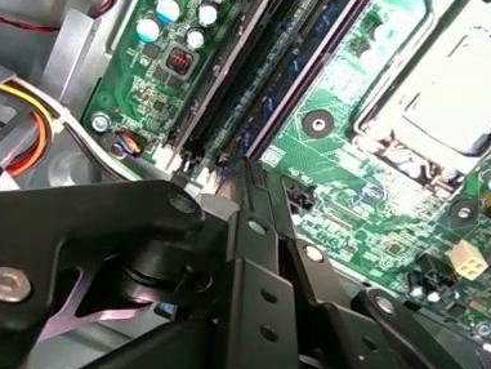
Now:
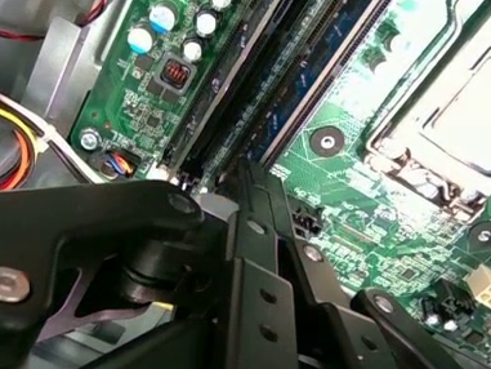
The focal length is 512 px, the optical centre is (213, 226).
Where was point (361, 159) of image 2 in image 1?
[349, 140]
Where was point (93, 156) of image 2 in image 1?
[104, 137]
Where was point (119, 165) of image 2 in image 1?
[128, 145]
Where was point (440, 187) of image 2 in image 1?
[422, 166]
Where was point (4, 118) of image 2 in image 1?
[24, 100]
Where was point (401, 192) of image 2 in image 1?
[387, 172]
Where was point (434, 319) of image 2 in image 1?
[419, 291]
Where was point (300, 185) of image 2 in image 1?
[294, 165]
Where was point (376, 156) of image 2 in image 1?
[363, 137]
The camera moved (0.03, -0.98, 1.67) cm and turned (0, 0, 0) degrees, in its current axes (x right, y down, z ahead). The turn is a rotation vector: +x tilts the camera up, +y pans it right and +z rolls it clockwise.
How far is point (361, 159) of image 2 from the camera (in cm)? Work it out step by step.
In image 1: (349, 140)
Lens distortion: small
Without the rotation = (349, 140) rotated by (0, 0, 0) degrees = (349, 140)
Disparity in y = 140 − 159 = -19 px
Pixels from centre = 140 − 226 = -86 px
Depth = (focal length × move down − pixels from centre × move ahead) ÷ disparity = (512 × (-0.98) − (-86) × 1.67) ÷ (-19) = (-501.76 − (-143.62)) ÷ (-19) = -358.14 ÷ (-19) = 18.8 cm
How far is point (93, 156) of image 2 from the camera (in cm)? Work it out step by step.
In image 1: (104, 137)
Lens distortion: small
Without the rotation = (104, 137) rotated by (0, 0, 0) degrees = (104, 137)
Disparity in y = 137 − 156 = -19 px
Pixels from centre = 137 − 226 = -89 px
Depth = (focal length × move down − pixels from centre × move ahead) ÷ disparity = (512 × (-0.98) − (-89) × 1.67) ÷ (-19) = (-501.76 − (-148.63)) ÷ (-19) = -353.13 ÷ (-19) = 18.6 cm
